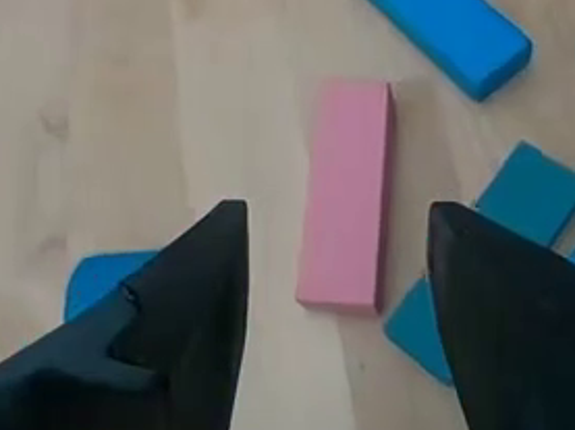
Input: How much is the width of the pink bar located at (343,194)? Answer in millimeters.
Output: 26
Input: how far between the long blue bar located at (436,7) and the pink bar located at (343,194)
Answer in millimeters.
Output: 75
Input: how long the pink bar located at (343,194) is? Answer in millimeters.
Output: 77
